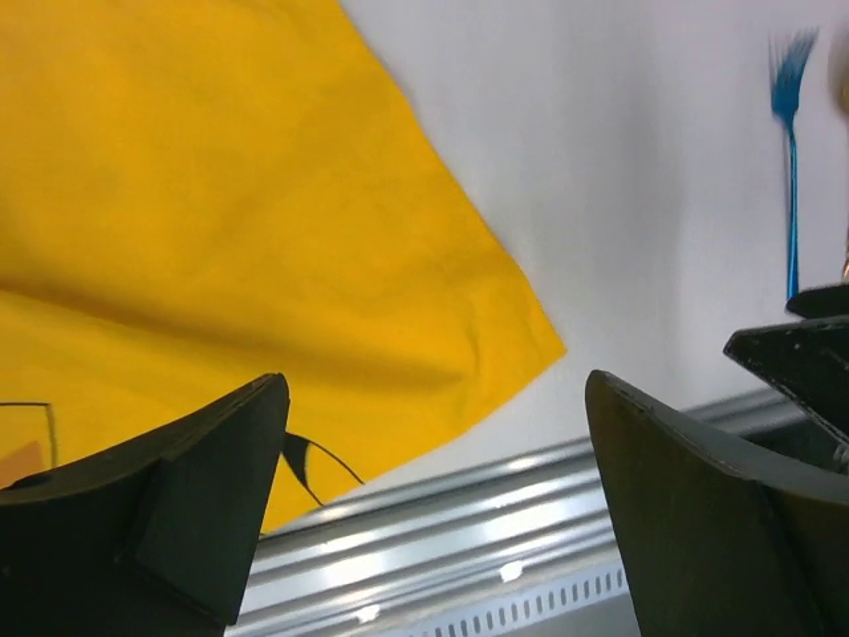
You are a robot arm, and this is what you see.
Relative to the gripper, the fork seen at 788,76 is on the right.
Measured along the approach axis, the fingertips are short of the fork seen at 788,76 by 0.309m.
